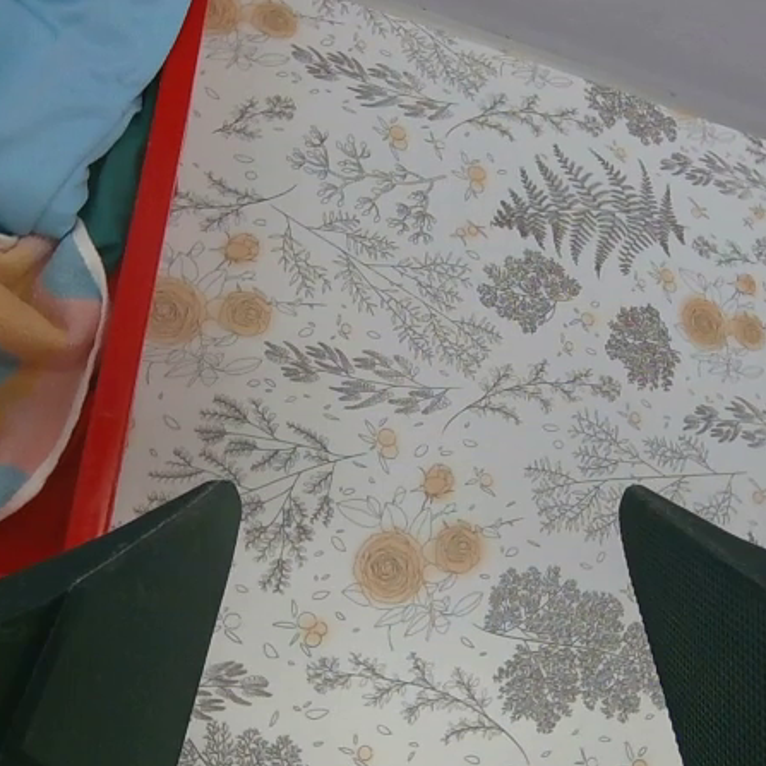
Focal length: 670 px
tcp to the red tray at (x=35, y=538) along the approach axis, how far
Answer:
I'd say 61 millimeters.
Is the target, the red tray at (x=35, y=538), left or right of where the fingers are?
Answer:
The answer is left.
